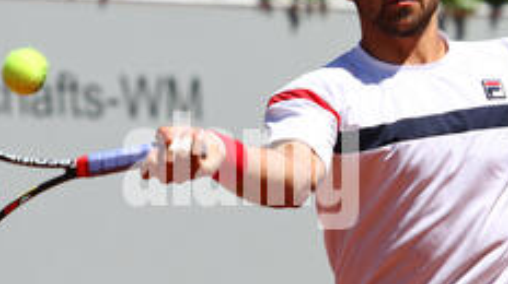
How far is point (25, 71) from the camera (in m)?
7.312
